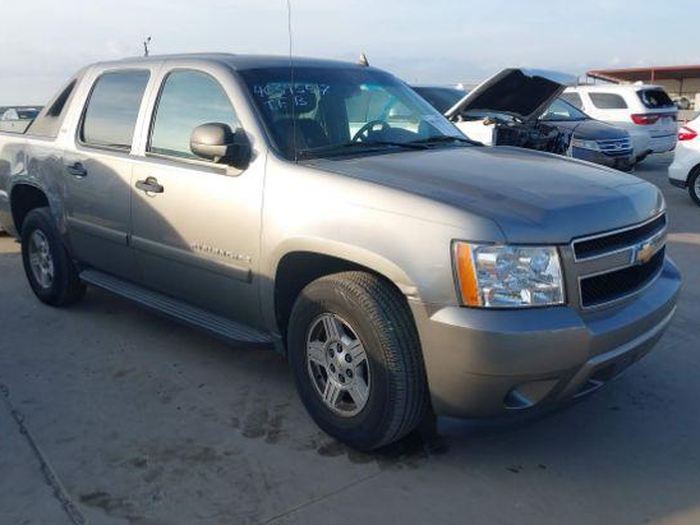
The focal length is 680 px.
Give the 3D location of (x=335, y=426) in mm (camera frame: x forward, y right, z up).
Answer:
(3246, -71, -780)

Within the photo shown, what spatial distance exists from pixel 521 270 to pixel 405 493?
3.57 feet

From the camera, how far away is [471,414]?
281 cm

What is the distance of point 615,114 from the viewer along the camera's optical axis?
45.7ft

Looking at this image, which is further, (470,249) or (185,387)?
(185,387)

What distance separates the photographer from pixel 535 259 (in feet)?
8.83

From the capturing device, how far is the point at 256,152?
3466 mm

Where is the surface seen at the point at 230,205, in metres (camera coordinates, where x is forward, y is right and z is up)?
(3.54, -0.63, 0.30)

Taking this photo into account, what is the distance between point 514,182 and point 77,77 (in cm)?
361

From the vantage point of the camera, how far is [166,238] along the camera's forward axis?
3971 mm

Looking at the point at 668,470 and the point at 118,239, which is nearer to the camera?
the point at 668,470

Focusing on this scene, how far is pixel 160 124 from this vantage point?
4.10m

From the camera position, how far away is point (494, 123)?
7997 mm

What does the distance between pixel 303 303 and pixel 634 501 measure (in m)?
1.66

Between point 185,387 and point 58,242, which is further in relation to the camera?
point 58,242

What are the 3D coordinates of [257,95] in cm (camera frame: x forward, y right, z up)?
(366, -51, 91)

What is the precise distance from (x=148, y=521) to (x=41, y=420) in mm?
1175

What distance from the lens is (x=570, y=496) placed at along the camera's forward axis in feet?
9.64

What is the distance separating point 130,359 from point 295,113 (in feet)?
6.44

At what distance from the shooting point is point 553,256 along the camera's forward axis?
2715 millimetres

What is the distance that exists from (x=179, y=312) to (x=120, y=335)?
1017 millimetres

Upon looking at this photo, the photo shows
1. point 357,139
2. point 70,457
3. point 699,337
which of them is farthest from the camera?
point 699,337

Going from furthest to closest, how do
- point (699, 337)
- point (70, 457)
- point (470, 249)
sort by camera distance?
point (699, 337) > point (70, 457) > point (470, 249)
